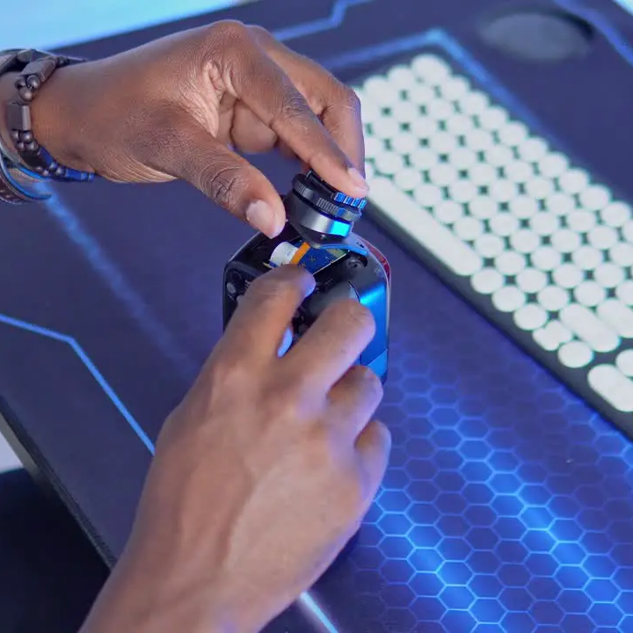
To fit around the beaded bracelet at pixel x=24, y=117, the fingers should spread 65 millimetres.
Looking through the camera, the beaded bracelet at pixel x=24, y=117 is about 900 millimetres away.
